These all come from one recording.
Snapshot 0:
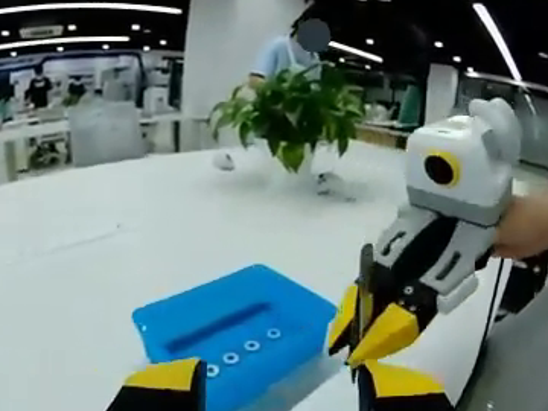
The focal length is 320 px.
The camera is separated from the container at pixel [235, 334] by 33 cm.
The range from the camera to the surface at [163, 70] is 465 cm.
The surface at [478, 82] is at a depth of 414 cm.
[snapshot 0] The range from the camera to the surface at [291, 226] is 62 cm.
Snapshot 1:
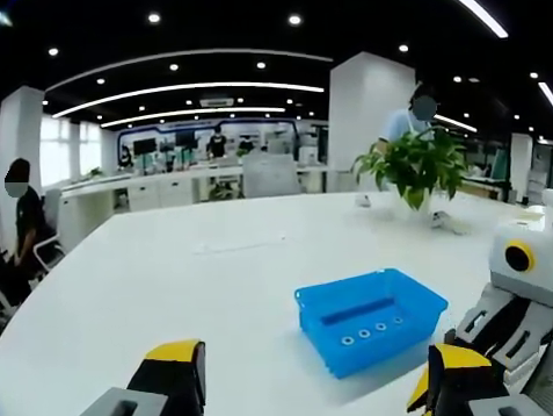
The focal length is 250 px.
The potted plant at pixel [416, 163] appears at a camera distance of 61 cm.
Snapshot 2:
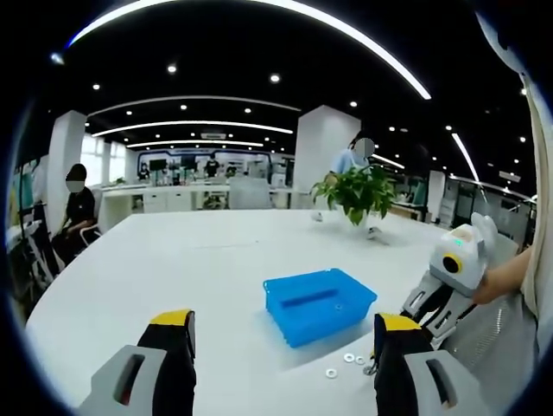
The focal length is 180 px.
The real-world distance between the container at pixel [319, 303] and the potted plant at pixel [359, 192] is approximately 50 cm.
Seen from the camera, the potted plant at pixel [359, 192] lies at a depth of 67 cm.
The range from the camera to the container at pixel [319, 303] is 32 cm.
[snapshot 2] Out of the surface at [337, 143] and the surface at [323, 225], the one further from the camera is the surface at [337, 143].
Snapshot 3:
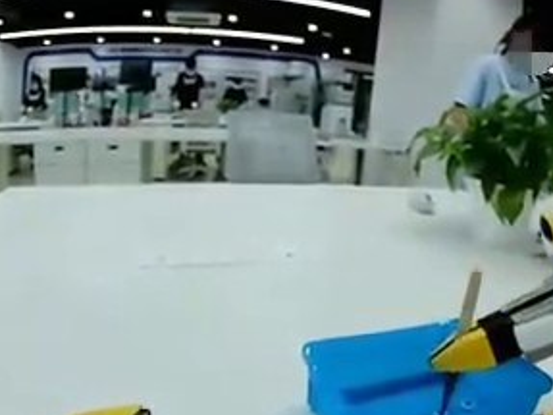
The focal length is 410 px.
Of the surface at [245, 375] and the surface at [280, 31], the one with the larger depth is the surface at [280, 31].
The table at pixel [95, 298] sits 46 cm from the camera.
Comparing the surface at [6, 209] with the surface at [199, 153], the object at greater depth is the surface at [199, 153].
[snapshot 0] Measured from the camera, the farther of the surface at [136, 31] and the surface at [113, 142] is the surface at [136, 31].
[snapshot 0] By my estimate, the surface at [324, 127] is 73 cm from the camera.
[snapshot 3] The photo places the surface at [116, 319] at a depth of 41 cm.
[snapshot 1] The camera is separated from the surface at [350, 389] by 19 cm.
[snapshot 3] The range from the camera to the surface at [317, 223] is 84 cm.
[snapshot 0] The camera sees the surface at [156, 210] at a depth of 66 cm.
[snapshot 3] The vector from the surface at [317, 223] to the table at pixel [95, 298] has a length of 49 cm.
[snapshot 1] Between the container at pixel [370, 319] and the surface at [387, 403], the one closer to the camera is the surface at [387, 403].
